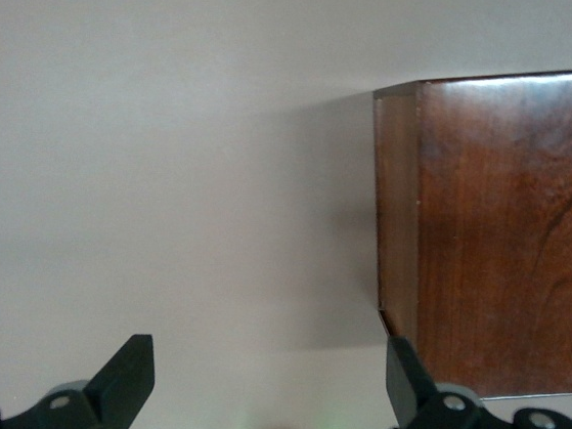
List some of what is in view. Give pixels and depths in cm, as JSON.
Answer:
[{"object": "box", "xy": [512, 228], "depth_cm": 38.4}]

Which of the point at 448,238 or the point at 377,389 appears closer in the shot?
the point at 448,238

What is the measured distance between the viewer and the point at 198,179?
598 millimetres

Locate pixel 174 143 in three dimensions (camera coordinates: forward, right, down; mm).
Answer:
(586, -164, -104)

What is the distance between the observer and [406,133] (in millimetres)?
402

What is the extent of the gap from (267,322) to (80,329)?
1.023 ft

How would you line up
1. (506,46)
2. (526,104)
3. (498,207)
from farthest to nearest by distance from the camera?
1. (506,46)
2. (498,207)
3. (526,104)

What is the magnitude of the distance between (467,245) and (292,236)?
0.284m

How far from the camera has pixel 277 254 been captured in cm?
62.4

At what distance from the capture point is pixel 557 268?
393mm

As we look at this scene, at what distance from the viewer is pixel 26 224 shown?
62.2cm

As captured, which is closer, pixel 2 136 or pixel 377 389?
pixel 2 136

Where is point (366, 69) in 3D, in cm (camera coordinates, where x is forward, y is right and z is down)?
(55.3, 11.4, -20.6)

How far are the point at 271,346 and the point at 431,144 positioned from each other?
0.442 m

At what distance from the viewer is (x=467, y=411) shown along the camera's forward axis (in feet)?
0.338

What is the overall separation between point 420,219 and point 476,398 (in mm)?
282

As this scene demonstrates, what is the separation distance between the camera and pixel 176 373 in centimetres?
68.2

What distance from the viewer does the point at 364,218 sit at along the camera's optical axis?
1.988ft
